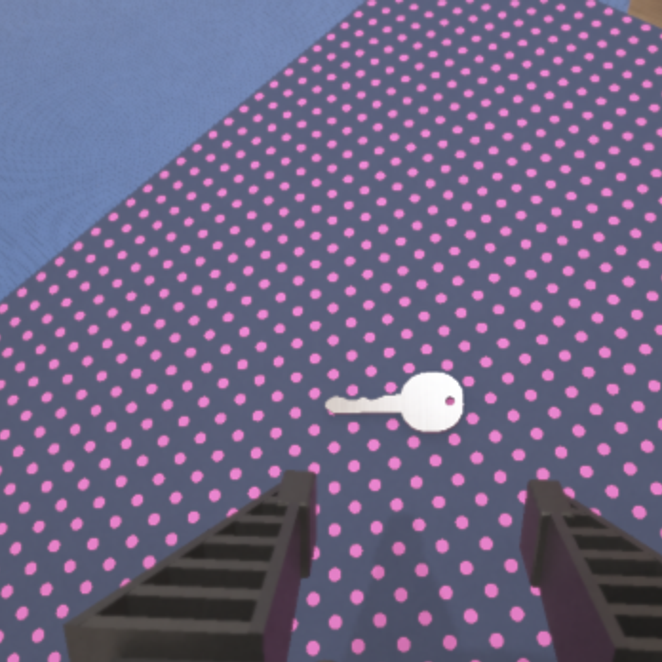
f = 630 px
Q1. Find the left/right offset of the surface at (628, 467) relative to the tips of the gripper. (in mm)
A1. 73 mm right.

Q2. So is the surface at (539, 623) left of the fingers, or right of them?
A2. Looks like right.

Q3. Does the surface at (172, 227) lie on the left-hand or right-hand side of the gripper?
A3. Confirmed: left.

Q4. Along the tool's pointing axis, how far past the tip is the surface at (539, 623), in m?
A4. Close to 0.02 m.

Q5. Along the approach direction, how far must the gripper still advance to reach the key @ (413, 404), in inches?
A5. About 3 in, forward only.

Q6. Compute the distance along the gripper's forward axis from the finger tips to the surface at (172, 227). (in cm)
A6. That'd be 15 cm.

